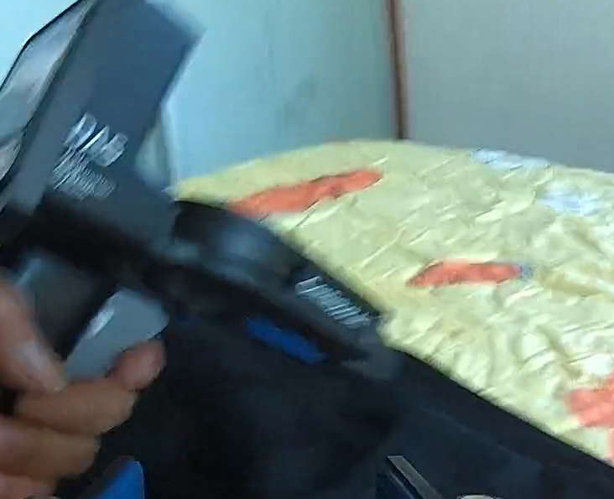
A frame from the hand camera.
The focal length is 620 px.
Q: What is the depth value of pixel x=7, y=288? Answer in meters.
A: Around 0.162 meters.
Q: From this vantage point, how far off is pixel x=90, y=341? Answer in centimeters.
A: Around 18.8 centimeters.
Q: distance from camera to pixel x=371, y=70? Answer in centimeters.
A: Around 165.7 centimeters.
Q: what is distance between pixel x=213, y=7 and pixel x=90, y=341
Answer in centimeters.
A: Around 116.5 centimeters.
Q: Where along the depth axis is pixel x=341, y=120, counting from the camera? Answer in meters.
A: Around 1.587 meters.
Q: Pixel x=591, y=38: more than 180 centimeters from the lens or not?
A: No.
